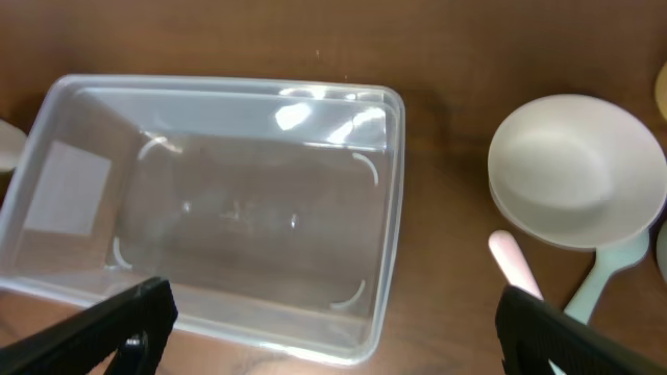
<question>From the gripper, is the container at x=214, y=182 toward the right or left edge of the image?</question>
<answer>left</answer>
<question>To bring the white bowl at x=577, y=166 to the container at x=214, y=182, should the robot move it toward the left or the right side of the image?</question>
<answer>left</answer>
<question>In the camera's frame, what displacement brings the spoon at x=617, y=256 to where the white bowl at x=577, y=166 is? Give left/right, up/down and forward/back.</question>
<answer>left 1.1 centimeters, up 7.4 centimeters and forward 2.8 centimeters</answer>
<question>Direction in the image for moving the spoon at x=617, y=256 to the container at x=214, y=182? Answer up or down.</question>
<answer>up</answer>
